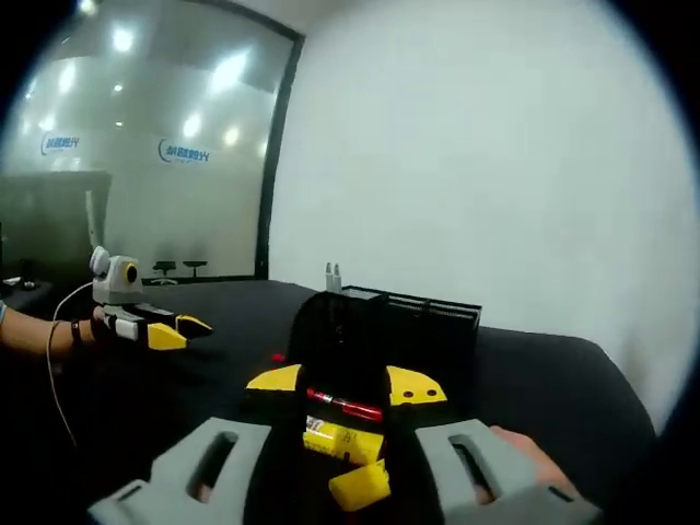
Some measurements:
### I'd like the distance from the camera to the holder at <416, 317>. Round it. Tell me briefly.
The depth is 26 centimeters.

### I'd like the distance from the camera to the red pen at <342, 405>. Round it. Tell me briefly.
The depth is 20 centimeters.

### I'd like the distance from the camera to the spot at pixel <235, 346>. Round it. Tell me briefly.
The depth is 32 centimeters.

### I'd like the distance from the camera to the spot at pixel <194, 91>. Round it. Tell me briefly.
The depth is 63 centimeters.

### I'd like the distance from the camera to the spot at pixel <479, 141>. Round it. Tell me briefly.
The depth is 46 centimeters.

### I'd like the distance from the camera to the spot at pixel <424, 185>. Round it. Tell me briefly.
The depth is 57 centimeters.

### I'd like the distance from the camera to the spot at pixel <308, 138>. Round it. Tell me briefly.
The spot at pixel <308, 138> sits about 86 centimeters away.

